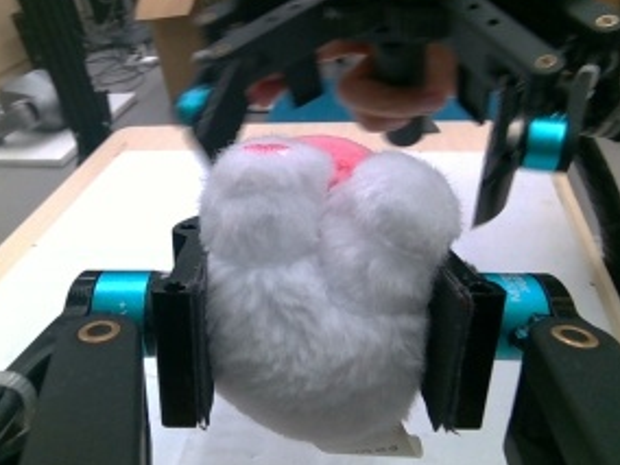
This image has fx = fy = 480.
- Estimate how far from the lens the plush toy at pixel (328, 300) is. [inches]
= 3.1
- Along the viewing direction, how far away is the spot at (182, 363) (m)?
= 0.075
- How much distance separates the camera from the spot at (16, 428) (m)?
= 0.057
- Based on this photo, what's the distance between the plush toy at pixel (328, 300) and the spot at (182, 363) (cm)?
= 2.6
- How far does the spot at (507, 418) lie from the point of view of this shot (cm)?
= 29.4
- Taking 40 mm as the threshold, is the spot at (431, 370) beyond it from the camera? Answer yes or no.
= Yes.
